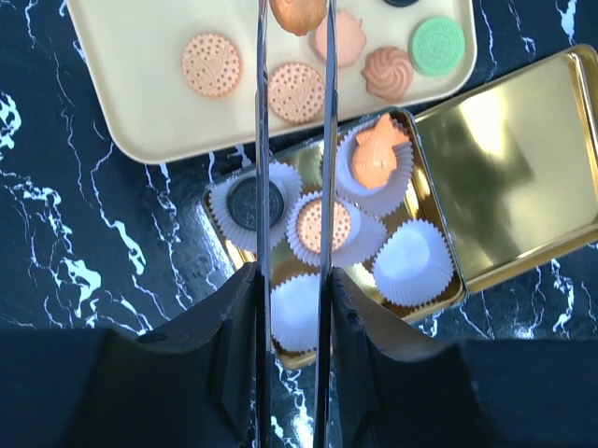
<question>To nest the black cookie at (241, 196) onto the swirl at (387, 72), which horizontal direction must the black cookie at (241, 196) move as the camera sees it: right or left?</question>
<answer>right</answer>
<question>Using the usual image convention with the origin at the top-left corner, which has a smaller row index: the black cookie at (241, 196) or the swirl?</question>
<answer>the swirl</answer>
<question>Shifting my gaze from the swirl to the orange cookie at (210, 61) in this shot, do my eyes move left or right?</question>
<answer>left</answer>
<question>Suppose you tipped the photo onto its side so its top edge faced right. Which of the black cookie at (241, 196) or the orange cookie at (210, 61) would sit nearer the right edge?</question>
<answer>the orange cookie</answer>
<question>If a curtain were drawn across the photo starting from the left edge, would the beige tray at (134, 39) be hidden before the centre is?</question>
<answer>yes</answer>
